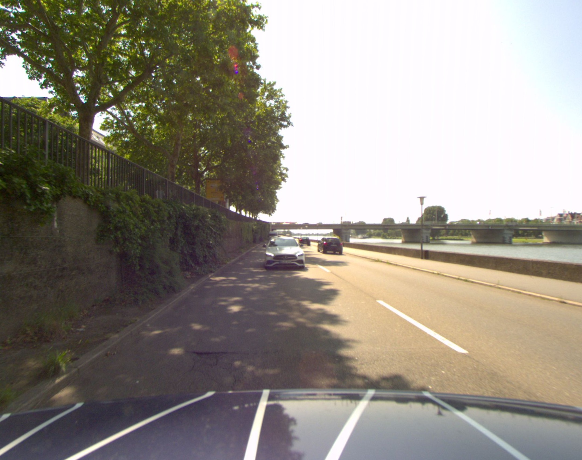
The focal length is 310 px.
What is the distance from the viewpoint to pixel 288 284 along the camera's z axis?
10403 millimetres

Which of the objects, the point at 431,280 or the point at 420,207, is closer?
the point at 431,280

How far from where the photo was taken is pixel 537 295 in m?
9.43

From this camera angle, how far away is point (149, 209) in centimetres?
797

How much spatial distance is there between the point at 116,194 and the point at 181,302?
113 inches

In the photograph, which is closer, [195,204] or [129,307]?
[129,307]

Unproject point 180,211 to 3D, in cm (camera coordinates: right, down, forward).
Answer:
(-404, -67, 1098)

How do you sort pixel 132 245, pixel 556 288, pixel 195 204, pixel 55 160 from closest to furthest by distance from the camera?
1. pixel 55 160
2. pixel 132 245
3. pixel 556 288
4. pixel 195 204

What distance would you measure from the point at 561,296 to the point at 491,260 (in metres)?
6.45

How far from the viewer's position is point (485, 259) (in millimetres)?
16158

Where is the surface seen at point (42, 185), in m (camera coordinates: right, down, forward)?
(-3.18, -0.57, 3.73)

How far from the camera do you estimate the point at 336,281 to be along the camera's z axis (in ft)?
36.7

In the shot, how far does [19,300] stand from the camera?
398 centimetres

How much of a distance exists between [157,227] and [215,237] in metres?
6.84

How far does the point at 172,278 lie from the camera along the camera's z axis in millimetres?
8067

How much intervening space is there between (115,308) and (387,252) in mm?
23203

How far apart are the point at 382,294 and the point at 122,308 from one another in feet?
21.8

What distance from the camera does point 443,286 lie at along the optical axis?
11.1m

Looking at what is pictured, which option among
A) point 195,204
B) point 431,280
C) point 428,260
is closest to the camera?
point 431,280

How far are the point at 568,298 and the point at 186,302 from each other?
10221mm

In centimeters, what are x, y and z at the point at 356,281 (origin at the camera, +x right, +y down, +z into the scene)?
(229, 187, 1137)

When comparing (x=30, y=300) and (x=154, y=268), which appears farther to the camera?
(x=154, y=268)

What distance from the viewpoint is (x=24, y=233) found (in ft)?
13.5
